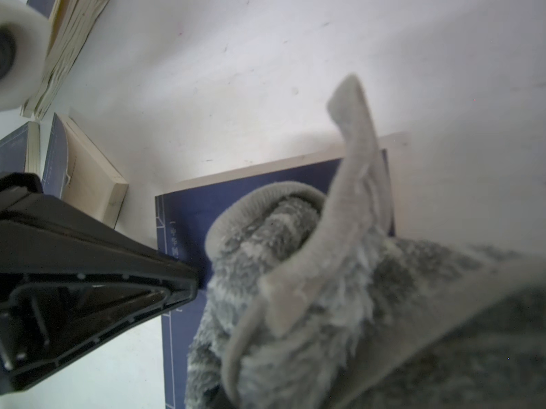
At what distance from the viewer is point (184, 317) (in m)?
0.129

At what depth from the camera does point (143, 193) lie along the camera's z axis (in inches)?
5.68

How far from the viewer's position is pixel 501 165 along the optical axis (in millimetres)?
70

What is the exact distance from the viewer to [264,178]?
0.338ft

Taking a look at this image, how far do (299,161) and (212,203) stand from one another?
0.050m

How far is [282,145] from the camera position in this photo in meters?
0.099

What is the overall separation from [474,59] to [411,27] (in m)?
0.022

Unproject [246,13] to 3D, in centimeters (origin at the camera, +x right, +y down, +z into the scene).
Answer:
(-1.3, -8.3, 10.6)

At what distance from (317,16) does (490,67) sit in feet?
0.196

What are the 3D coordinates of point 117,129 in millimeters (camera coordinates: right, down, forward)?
(-111, -50, 155)

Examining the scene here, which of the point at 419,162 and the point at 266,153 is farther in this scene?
the point at 266,153

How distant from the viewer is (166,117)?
13.2cm

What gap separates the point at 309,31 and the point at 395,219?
0.076 metres

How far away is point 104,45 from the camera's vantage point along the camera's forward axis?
0.161 m

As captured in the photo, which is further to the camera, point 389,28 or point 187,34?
point 187,34

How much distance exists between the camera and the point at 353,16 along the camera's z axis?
8.6 centimetres

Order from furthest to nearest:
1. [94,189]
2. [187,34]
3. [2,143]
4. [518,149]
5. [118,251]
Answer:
[2,143]
[94,189]
[187,34]
[118,251]
[518,149]

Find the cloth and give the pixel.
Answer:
(302, 290)
